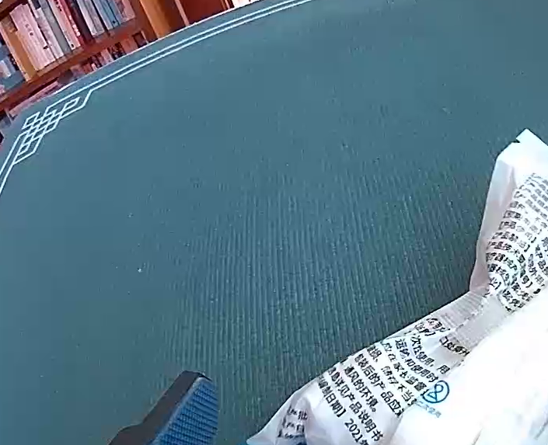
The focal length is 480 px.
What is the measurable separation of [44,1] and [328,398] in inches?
54.33

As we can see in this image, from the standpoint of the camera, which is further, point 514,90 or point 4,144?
point 4,144

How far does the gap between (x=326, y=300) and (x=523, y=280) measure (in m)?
0.073

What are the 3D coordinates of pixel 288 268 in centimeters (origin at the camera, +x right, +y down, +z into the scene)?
(0.5, 1.7, 17.7)

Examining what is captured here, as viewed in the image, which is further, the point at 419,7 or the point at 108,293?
the point at 419,7

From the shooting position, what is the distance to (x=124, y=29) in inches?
45.53

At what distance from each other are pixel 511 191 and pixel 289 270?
0.086 m

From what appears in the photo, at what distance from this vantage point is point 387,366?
100 mm

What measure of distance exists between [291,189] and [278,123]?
0.051 meters

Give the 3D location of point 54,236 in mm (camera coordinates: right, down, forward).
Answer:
(-129, 7, 257)

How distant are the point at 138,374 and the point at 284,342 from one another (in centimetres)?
6.2

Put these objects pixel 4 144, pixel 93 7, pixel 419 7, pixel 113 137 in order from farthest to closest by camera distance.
pixel 93 7, pixel 4 144, pixel 113 137, pixel 419 7

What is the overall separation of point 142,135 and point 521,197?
231 mm

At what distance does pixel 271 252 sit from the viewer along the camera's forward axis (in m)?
0.185

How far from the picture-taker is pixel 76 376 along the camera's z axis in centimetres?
18.6

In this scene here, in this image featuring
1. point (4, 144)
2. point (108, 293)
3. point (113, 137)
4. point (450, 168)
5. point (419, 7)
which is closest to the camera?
point (450, 168)

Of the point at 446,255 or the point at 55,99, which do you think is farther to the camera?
the point at 55,99

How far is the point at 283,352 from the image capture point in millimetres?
156

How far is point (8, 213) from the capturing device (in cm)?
30.4

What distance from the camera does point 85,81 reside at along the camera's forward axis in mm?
401

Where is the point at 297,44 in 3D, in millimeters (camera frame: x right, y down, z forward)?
(10, -112, 289)

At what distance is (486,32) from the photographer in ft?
0.758

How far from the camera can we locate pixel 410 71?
0.230m
